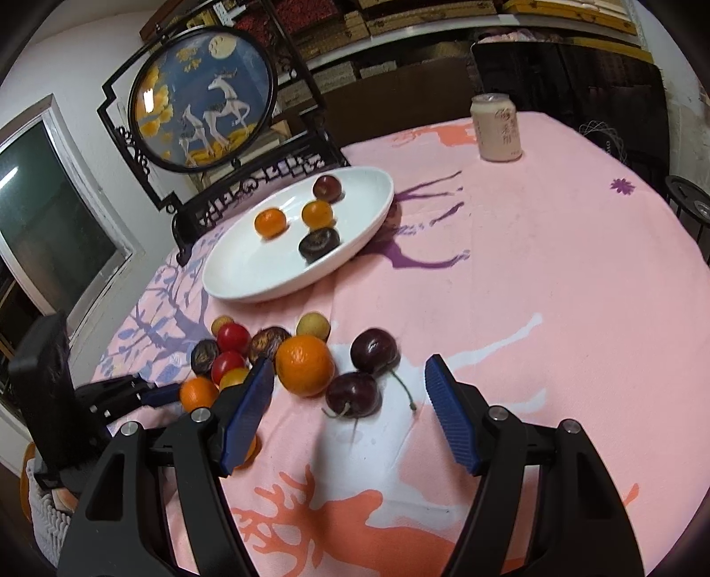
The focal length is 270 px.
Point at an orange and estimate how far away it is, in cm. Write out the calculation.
Position in the image: (304, 361)
Edge pixels: (291, 337), (317, 394)
Apparent size = sqrt((317 - 291)^2 + (394 - 337)^2) = 63 px
Real size ≈ 4.0 cm
Depth = focal length * real size / apparent size = 270 * 4.0 / 63 = 17.1 cm
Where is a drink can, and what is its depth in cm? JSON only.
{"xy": [494, 115], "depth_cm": 25.6}
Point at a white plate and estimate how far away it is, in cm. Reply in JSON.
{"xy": [247, 267], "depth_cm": 33.1}
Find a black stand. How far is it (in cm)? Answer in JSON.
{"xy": [311, 151], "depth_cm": 47.3}
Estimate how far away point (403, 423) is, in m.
0.141
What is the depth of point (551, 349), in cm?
12.9
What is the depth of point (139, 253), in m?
1.080
